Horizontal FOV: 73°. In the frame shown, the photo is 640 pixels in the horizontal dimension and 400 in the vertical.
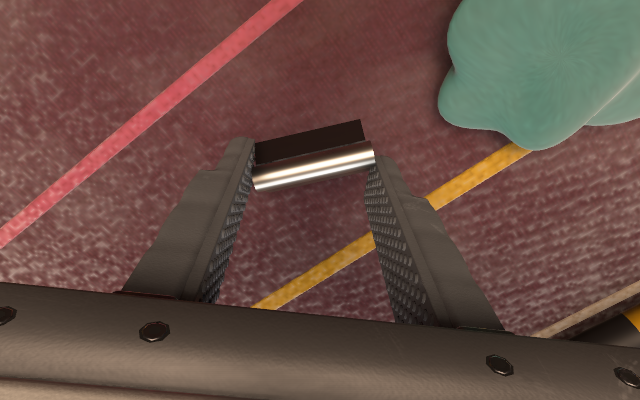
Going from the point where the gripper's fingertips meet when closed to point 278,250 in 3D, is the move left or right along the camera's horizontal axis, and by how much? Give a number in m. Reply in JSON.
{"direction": "left", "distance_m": 0.022}

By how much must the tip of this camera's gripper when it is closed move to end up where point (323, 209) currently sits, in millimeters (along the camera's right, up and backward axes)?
(6, -20, -55)

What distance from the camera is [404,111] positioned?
0.24 metres

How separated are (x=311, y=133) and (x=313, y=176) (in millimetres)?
21

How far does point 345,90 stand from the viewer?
232 mm

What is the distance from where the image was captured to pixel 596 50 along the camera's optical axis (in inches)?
8.26

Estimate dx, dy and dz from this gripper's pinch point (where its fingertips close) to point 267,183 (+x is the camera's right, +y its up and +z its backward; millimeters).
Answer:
(-19, -7, 18)

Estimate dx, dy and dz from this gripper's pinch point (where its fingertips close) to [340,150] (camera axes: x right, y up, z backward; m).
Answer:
(0.013, 0.007, 0.020)

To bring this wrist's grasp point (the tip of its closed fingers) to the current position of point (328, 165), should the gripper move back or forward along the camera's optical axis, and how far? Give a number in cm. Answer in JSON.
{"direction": "back", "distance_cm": 2.1}

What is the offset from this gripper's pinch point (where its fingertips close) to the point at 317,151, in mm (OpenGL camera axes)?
(3, 7, 17)

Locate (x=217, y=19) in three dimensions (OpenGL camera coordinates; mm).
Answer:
(-51, 90, -216)

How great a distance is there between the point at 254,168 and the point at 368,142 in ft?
0.17

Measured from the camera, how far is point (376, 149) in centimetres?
24.7

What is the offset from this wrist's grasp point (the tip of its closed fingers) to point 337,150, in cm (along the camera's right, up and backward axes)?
(1.2, 0.7, 2.0)

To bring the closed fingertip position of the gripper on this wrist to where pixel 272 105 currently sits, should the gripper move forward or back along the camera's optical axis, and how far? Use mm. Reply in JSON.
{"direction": "forward", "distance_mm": 27}

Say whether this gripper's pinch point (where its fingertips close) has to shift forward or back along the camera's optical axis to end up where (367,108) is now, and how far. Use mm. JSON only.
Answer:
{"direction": "forward", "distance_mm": 29}

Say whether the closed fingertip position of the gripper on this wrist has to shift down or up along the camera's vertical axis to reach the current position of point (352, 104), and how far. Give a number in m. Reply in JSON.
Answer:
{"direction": "up", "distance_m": 0.038}

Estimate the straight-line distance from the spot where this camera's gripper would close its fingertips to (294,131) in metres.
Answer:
0.04

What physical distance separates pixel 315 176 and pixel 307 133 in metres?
0.02

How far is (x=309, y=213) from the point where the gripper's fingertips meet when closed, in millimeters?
60
